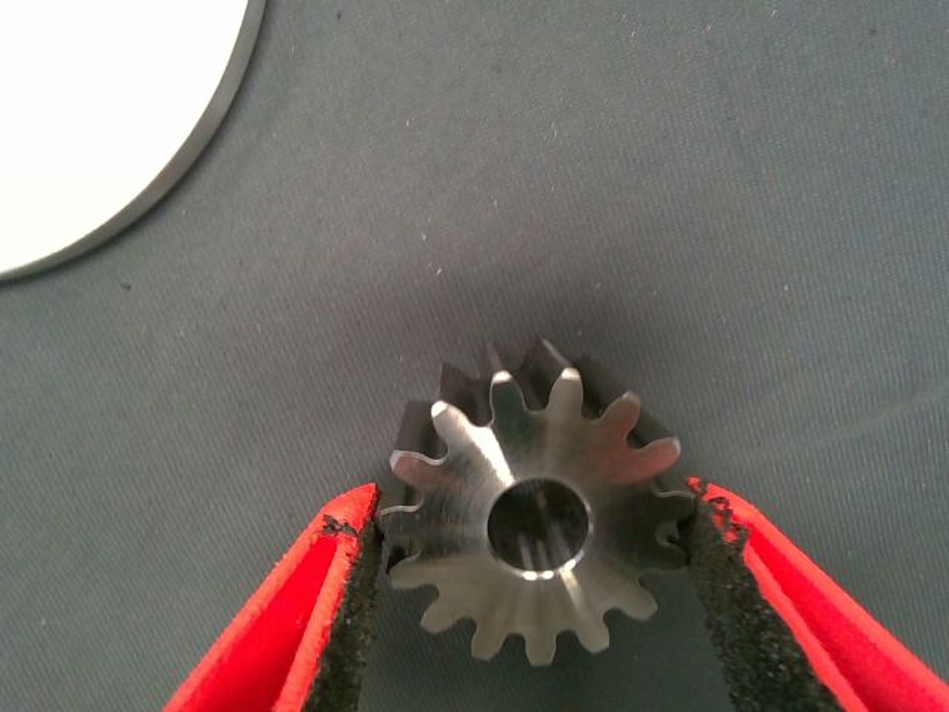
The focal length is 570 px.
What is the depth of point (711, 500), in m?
0.083
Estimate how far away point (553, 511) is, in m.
0.086
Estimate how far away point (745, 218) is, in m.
0.112
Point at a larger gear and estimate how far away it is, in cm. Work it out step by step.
Location: (534, 519)
Endpoints: (401, 435), (644, 570)
Size in the image = √((644 - 401)² + (570 - 435)²) = 278 px
True size ≈ 4.2 cm
Distance = focal length × true size / size in the image = 570 × 4.2 / 278 = 8.6 cm
